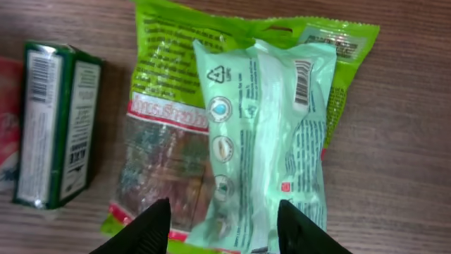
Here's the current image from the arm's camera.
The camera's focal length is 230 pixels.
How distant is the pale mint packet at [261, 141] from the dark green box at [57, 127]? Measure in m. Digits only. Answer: 0.111
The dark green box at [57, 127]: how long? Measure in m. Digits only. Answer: 0.092
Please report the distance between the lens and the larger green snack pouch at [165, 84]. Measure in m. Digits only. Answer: 0.131
